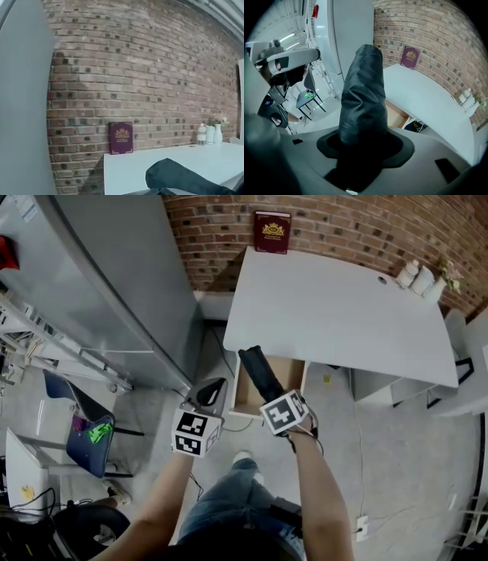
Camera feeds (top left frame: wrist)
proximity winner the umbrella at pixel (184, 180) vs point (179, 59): The umbrella at pixel (184, 180)
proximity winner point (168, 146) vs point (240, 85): Point (168, 146)
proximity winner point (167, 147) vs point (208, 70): Point (167, 147)
